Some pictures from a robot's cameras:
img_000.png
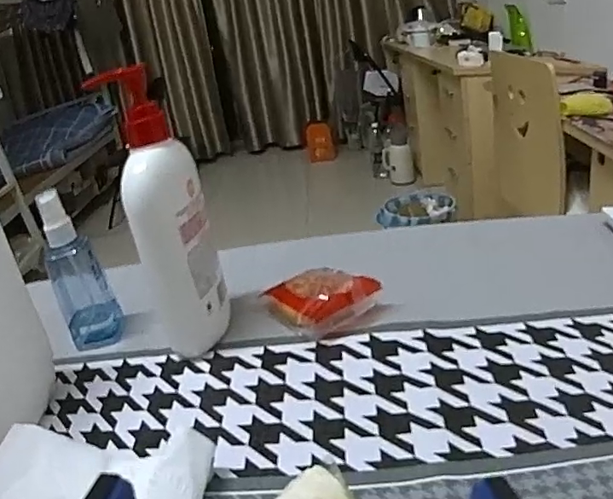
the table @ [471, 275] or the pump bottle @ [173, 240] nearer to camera The pump bottle
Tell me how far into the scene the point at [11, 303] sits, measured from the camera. 29.7 cm
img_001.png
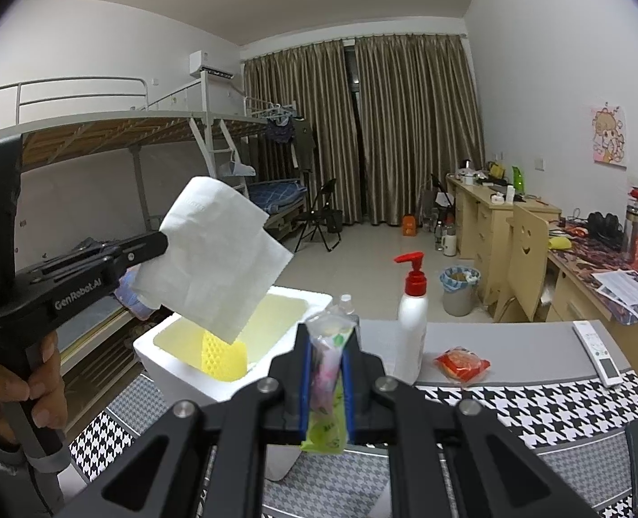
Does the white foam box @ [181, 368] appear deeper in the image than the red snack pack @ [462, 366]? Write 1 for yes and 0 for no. 0
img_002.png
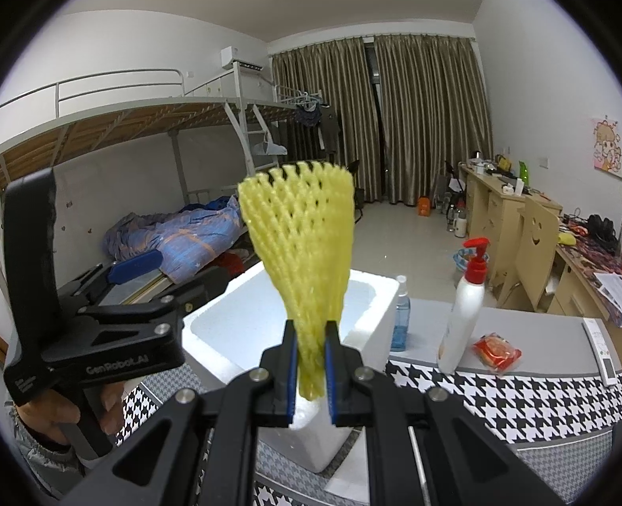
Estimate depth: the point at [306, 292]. 9.9 cm
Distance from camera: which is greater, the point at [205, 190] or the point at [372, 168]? The point at [372, 168]
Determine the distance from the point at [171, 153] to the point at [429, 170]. 340.9 cm
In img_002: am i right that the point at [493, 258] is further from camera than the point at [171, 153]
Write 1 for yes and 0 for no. 0
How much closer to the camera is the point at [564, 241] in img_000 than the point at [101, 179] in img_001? 134.5 cm
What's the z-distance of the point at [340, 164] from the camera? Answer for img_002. 369.9 cm
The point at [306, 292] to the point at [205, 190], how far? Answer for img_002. 249.8 cm
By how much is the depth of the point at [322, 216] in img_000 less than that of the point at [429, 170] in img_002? 62.4 cm
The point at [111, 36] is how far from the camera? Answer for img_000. 332.3 cm
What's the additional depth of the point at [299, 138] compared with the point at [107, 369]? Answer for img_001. 208.8 cm
